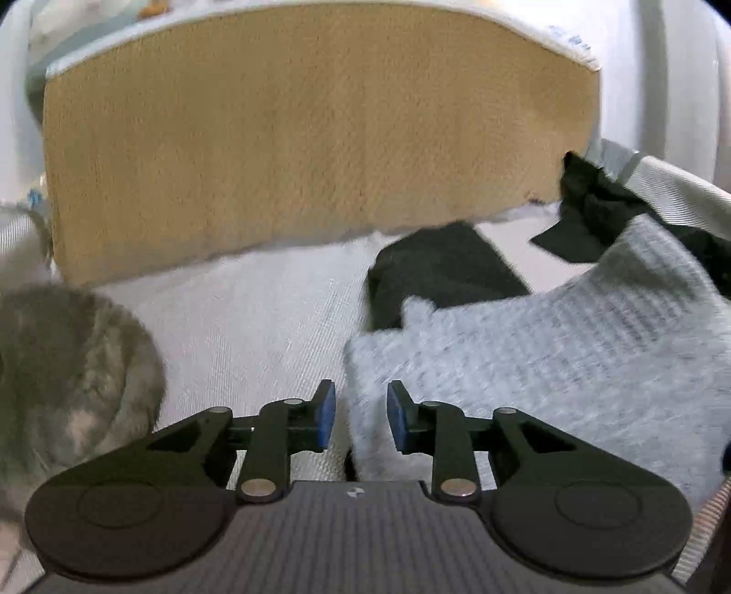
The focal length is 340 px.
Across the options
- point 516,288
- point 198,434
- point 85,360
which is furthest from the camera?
point 516,288

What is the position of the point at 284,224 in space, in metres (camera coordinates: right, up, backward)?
(-0.130, 0.132, -0.532)

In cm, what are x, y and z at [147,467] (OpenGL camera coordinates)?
(-5.2, -3.9, -6.2)

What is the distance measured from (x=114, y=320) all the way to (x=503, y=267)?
41.8 cm

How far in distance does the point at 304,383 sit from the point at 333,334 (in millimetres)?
72

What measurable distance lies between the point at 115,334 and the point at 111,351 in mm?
19

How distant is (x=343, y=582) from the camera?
41 millimetres

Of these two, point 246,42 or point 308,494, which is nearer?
point 308,494

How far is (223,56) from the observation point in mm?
391

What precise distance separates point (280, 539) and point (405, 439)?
0.199 feet

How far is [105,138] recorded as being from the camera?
34.9cm

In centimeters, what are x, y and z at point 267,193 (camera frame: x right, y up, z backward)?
(-15.5, 18.0, -50.7)

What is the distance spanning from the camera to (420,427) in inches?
4.11

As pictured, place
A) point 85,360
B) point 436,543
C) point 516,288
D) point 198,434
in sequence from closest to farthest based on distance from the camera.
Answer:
1. point 436,543
2. point 198,434
3. point 85,360
4. point 516,288

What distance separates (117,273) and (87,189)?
14.3 cm

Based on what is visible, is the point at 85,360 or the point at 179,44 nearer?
the point at 85,360

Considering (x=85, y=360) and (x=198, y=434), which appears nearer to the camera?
(x=198, y=434)

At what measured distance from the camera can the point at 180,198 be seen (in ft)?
1.457

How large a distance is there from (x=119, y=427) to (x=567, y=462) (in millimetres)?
265

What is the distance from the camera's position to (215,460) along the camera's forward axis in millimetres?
77

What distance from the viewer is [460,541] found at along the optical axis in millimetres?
49

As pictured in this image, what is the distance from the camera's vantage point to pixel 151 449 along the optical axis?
0.074 m

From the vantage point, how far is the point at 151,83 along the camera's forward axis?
1.162 ft
